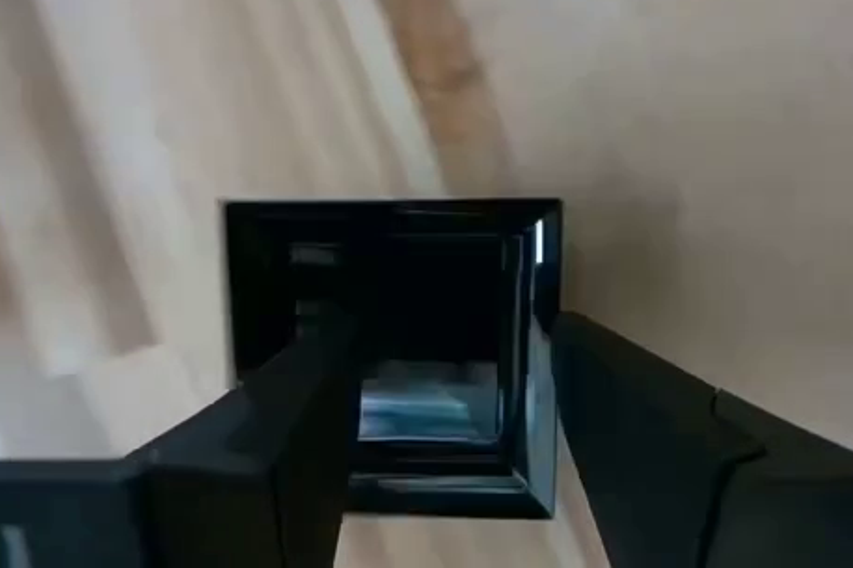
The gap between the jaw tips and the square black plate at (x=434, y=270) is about 0.018m.
